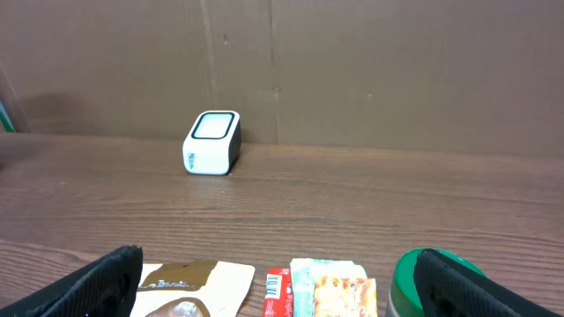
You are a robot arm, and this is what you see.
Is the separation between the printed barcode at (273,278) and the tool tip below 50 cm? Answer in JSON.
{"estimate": true}
